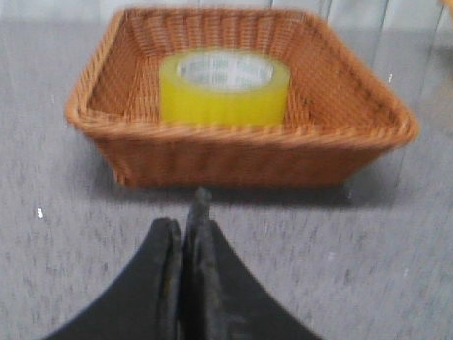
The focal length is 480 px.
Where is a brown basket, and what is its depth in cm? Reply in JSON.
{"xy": [344, 119], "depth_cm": 41.1}
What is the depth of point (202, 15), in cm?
58.9
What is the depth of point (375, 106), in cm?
37.8
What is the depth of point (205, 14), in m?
0.589
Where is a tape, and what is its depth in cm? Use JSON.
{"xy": [233, 79], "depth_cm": 44.3}
